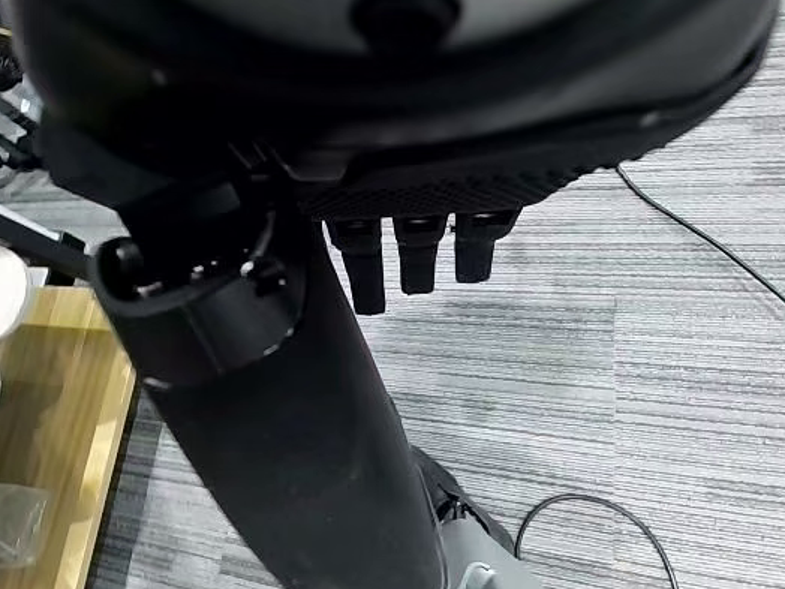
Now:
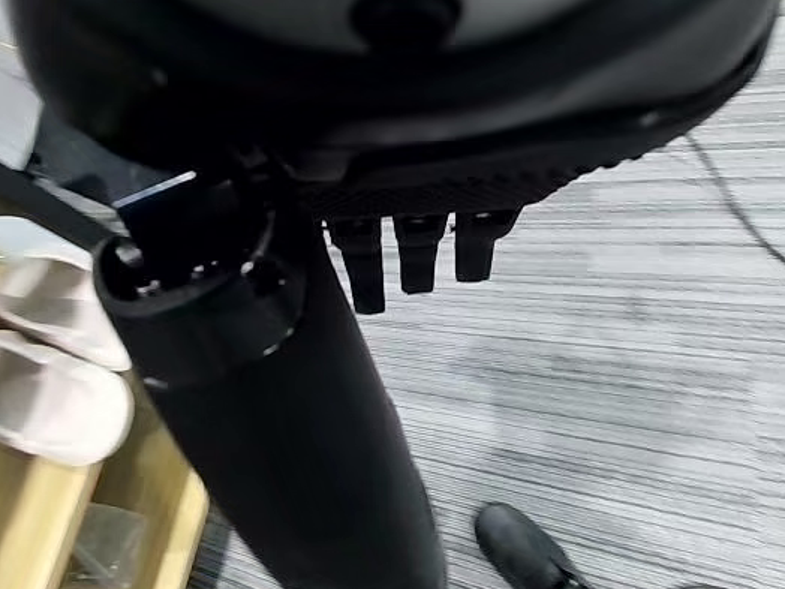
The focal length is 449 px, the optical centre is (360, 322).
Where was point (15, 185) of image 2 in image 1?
out of view
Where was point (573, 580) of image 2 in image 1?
[456, 501]
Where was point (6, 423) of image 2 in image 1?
out of view
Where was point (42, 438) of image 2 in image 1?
out of view
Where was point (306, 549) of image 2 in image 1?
on the gripper
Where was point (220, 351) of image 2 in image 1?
on the gripper
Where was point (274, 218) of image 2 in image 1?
on the gripper
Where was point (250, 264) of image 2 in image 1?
on the gripper
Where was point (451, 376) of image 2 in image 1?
hidden
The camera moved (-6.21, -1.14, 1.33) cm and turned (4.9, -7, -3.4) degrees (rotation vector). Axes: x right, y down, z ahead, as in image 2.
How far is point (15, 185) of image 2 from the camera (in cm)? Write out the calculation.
Same point in image 1: out of view, so can't triangulate
Estimated depth ≈ 33.5 cm
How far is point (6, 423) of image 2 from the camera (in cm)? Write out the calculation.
Same point in image 1: out of view, so can't triangulate
Estimated depth ≈ 41.6 cm
